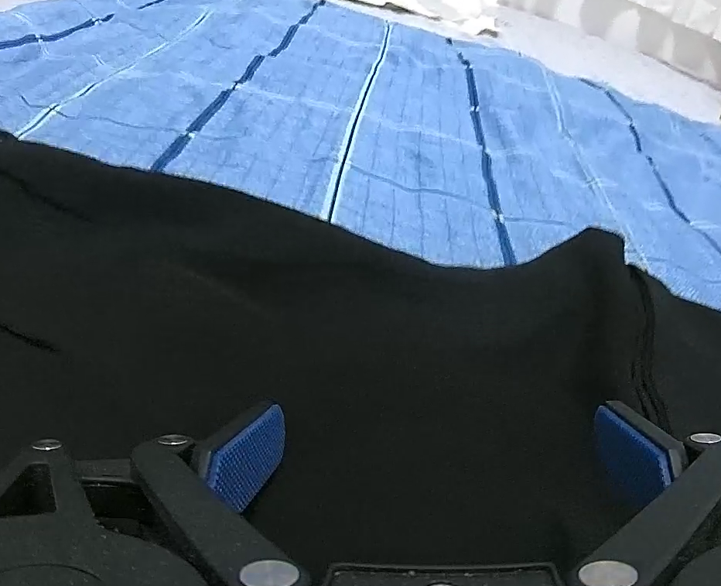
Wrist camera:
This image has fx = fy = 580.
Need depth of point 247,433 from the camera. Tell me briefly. Depth: 11.8 cm.
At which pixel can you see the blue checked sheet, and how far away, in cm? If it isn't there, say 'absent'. 445,121, 48.1 cm
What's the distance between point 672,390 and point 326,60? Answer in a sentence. I get 45.0 cm.
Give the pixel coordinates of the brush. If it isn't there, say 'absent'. absent
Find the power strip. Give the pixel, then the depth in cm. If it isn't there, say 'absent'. absent
